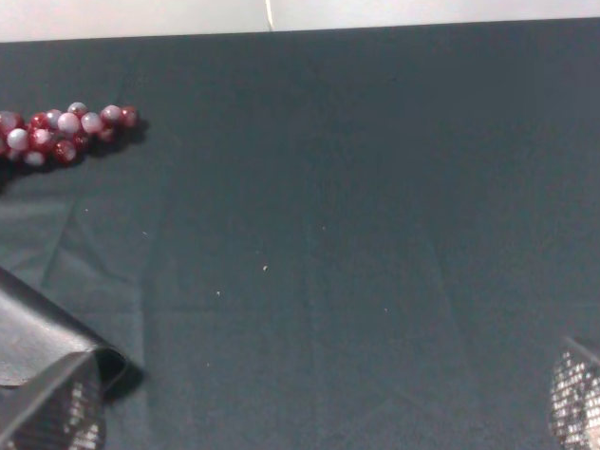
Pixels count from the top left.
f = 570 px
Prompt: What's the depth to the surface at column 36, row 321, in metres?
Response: 0.386 metres

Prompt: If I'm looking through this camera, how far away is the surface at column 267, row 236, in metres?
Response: 0.462 metres

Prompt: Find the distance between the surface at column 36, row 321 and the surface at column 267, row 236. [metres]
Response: 0.177 metres

